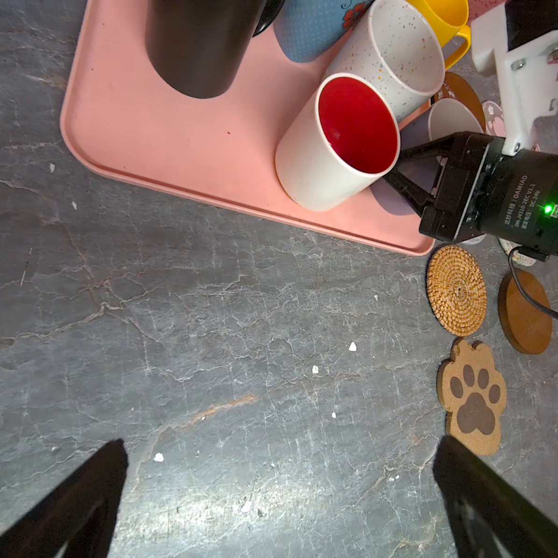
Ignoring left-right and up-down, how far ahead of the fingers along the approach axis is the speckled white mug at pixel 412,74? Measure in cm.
30.7 centimeters
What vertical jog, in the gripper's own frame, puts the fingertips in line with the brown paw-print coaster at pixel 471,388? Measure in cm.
down: 19.2 centimeters
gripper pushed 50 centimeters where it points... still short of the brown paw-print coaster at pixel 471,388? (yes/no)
no
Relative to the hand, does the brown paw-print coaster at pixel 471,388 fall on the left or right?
right
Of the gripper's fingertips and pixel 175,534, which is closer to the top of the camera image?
the gripper's fingertips
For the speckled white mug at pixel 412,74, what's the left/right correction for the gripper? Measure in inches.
right: 5.4 inches
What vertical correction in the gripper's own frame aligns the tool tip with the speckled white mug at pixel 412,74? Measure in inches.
up: 4.6 inches
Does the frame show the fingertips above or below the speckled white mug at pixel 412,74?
below
